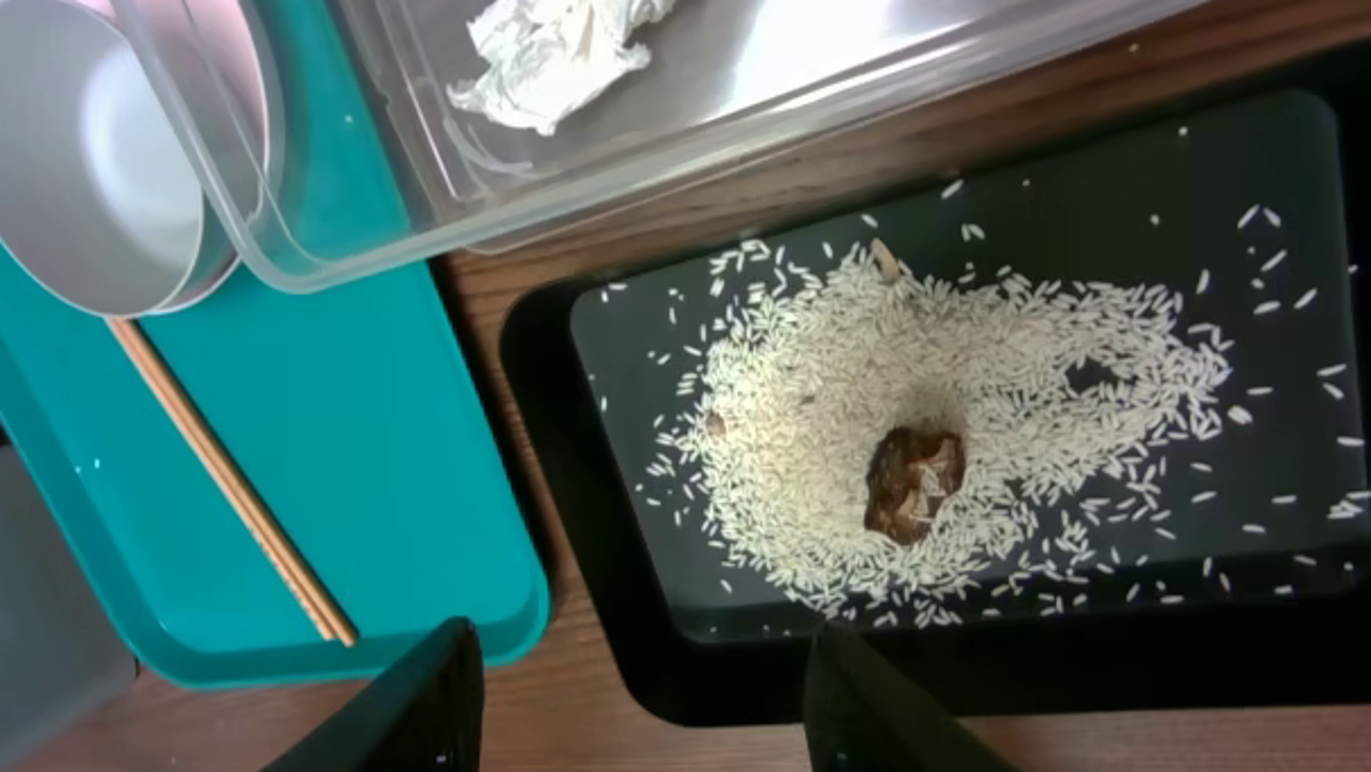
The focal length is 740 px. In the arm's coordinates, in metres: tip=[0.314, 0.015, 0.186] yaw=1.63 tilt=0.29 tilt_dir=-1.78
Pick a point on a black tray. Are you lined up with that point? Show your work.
Black tray: pixel (1227, 653)
Spot straight below the gripper: (792, 313)
Gap right in the image ≈ 0.155 m
Gap up in the image ≈ -0.101 m
Image right, in the arm's axes = (cos(yaw), sin(yaw)) = (cos(1.63), sin(1.63)) = (-0.059, 0.998)
Image up, in the arm's axes = (-sin(yaw), cos(yaw)) = (-0.998, -0.059)
Move = gap right · image right + gap up · image up = 0.155 · (-0.059, 0.998) + (-0.101) · (-0.998, -0.059) = (0.092, 0.161) m
New position = tip + move = (0.314, 0.015) + (0.092, 0.161) = (0.406, 0.176) m
Length of the move = √(0.092² + 0.161²) = 0.185 m
Lined up (within 0.02 m)? 0.185 ≥ 0.02, so no
